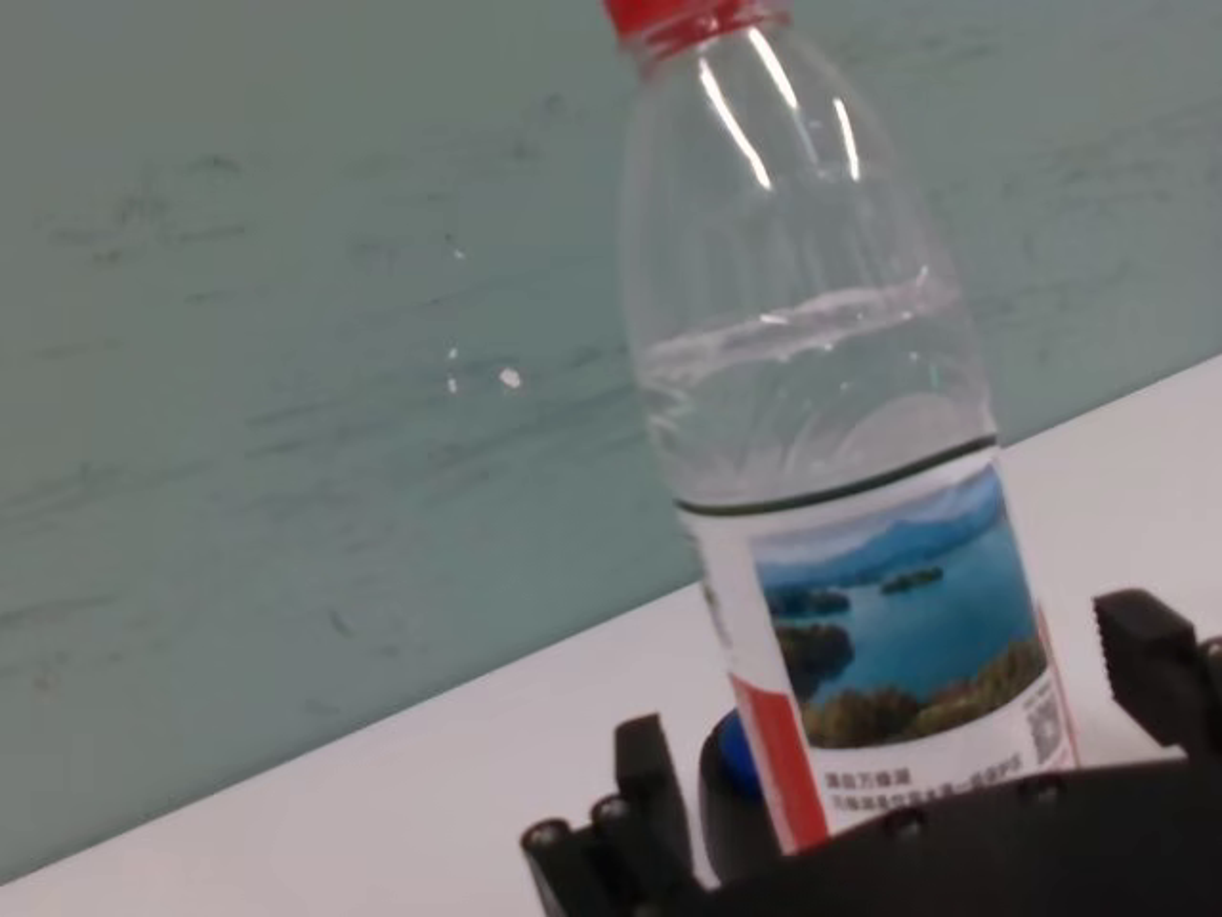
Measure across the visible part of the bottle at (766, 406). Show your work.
Real size ≈ 5.9 cm
Endpoints: (651, 439), (974, 347)
Size in the image = √((974 − 651)² + (439 − 347)²) = 336 px
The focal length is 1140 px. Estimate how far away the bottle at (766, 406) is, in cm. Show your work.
Depth = focal length × real size ÷ size in the image = 1140 × 5.9 ÷ 336 = 20.0 cm
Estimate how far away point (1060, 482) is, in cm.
55.7
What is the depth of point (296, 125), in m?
0.465
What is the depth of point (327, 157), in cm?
47.1
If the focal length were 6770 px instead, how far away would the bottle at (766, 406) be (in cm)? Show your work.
Depth = focal length × real size ÷ size in the image = 6770 × 5.9 ÷ 336 = 118.9 cm
